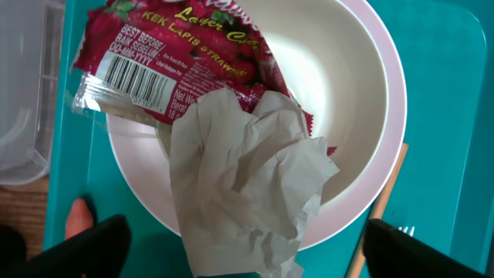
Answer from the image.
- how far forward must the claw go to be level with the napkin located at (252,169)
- approximately 1.2 centimetres
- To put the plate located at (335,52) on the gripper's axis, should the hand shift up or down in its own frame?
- up
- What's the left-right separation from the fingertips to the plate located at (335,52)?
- right: 5.5 centimetres
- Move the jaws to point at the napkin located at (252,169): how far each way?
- right: 0.3 centimetres / up: 1.9 centimetres
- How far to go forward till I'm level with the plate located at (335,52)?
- approximately 9.3 centimetres
